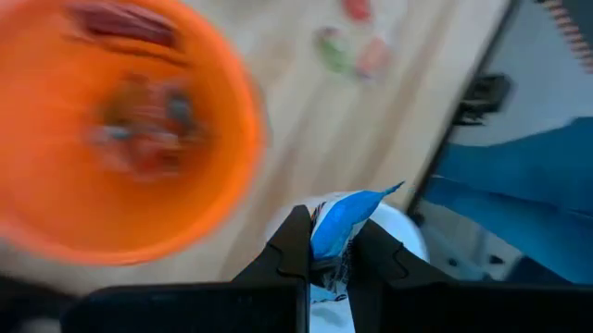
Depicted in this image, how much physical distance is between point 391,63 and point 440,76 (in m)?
0.08

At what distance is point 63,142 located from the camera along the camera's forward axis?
23.0 centimetres

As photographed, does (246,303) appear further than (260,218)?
No

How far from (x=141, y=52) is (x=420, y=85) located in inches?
12.94

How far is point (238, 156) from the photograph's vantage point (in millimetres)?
209

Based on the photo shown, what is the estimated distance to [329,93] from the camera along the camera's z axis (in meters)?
0.36

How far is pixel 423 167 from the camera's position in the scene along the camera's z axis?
0.41 metres

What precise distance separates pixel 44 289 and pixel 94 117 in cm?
17.8

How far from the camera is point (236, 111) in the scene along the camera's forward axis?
21.1cm

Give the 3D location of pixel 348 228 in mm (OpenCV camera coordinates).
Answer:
(13, 16, 80)

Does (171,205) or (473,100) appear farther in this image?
(473,100)

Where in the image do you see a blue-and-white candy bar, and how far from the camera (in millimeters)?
(342,227), 79 millimeters

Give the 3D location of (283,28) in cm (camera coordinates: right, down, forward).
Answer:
(-1.8, -15.6, 33.1)

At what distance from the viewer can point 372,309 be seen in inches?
2.84

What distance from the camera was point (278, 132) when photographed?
343 mm

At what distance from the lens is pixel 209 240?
332 mm

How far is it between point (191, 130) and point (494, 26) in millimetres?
443

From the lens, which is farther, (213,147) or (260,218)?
(260,218)

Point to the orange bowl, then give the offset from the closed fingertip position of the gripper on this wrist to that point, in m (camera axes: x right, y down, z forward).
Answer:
[121, 129], offset (-0.166, -0.054, 0.152)
